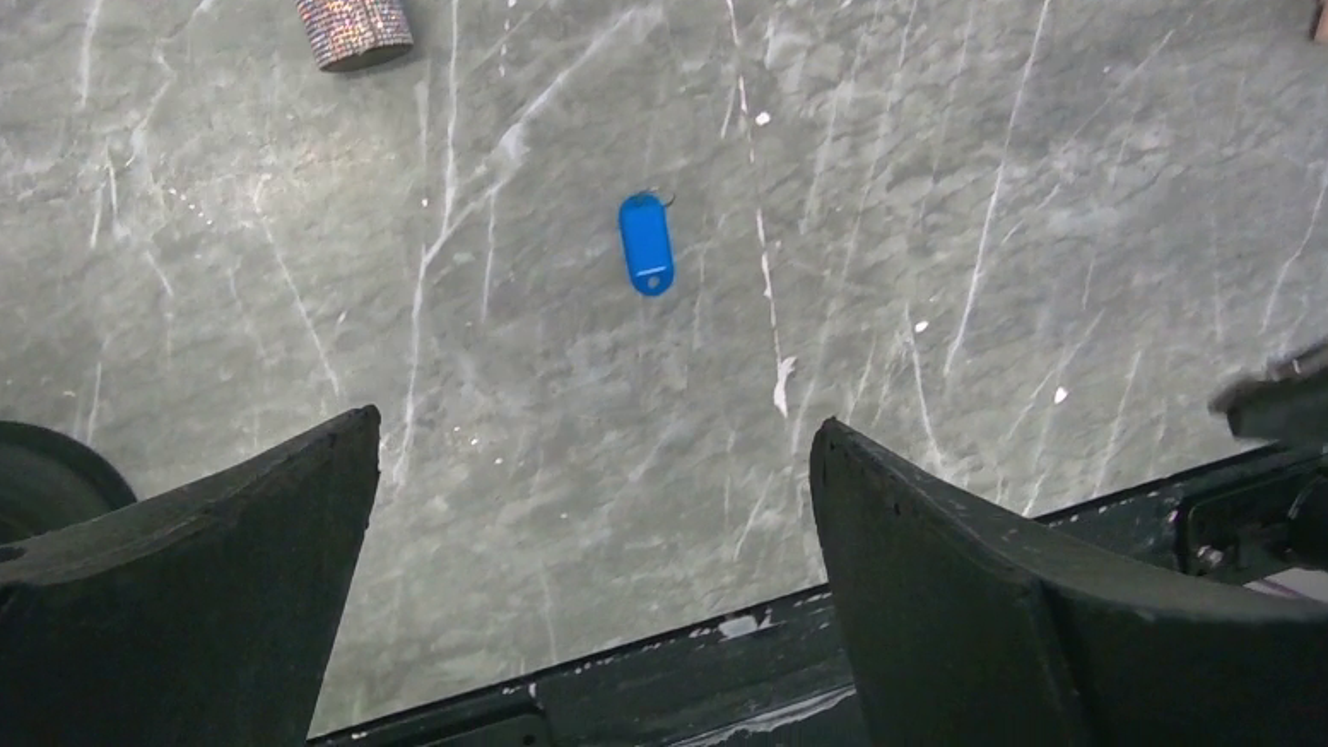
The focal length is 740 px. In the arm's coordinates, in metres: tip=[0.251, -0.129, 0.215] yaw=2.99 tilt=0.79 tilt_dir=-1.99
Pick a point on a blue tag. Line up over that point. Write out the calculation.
Blue tag: pixel (643, 209)
Where the gripper would land: (500, 319)
Offset right in the picture ≈ 0.066 m
Offset up in the picture ≈ 0.052 m
Picture right, in the arm's axes = (cos(yaw), sin(yaw)) = (cos(2.99), sin(2.99)) = (-0.989, 0.151)
Picture up, in the arm's axes = (-sin(yaw), cos(yaw)) = (-0.151, -0.989)
Move = offset right * picture right + offset up * picture up = 0.066 * (-0.989, 0.151) + 0.052 * (-0.151, -0.989) = (-0.073, -0.041) m
New position = tip + move = (0.251, -0.129) + (-0.073, -0.041) = (0.178, -0.170) m
Length of the move = sqrt((-0.073)^2 + (-0.041)^2) = 0.084 m
Lined up before moving (within 0.02 m)? 0.084 >= 0.02, so no
